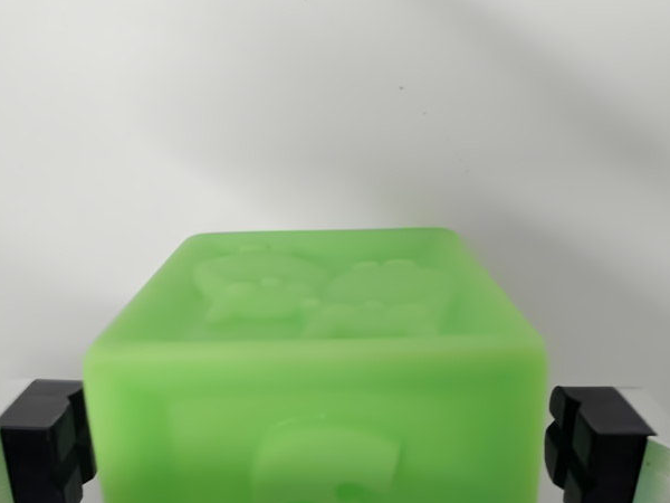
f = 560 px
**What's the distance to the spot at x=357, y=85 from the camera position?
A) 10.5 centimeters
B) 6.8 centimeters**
A

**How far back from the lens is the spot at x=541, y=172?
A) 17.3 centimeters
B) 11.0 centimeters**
B

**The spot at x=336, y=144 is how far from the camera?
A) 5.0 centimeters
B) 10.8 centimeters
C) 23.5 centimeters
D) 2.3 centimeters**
B

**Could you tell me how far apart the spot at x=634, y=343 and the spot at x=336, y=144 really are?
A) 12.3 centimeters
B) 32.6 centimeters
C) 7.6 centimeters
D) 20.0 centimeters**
C

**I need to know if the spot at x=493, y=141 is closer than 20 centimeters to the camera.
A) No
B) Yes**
B

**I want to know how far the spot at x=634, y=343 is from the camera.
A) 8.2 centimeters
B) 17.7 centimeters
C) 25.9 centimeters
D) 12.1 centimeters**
D

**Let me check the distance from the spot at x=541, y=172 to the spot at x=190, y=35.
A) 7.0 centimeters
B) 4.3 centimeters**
A

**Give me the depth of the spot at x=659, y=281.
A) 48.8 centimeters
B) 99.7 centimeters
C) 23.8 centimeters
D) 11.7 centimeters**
D

